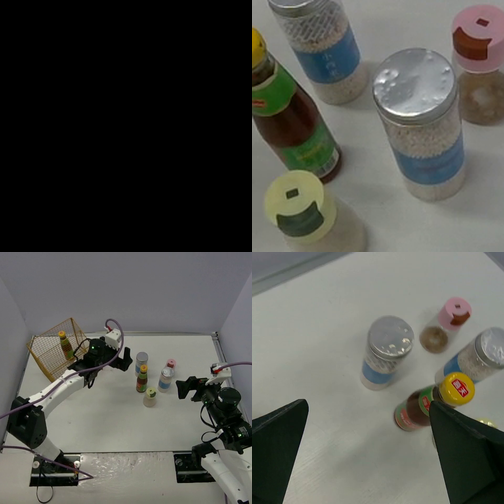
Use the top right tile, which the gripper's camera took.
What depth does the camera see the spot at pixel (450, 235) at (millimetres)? 434 millimetres
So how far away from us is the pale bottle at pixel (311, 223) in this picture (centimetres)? 35.9 centimetres
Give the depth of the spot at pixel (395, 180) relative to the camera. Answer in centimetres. 46.9 centimetres
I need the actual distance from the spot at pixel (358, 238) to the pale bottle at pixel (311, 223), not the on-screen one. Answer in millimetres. 81 millimetres
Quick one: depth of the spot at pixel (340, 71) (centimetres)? 48.2 centimetres
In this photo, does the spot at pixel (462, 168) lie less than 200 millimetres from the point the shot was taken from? no
